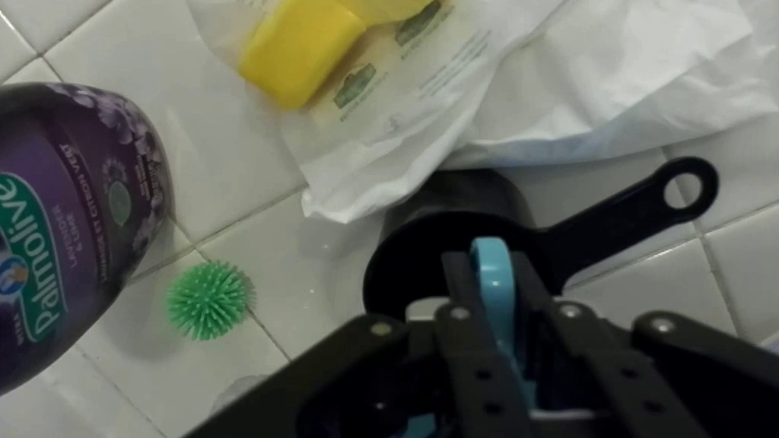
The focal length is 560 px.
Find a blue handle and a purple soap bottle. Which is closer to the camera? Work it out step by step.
Blue handle: pixel (497, 281), depth: about 15.1 cm
Purple soap bottle: pixel (27, 247), depth: about 18.3 cm
Depths: 15.1 < 18.3
Closer: blue handle
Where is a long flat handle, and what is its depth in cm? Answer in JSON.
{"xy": [627, 228], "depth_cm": 20.0}
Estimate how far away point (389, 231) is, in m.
0.21
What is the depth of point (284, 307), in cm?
30.5
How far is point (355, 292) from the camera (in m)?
0.30
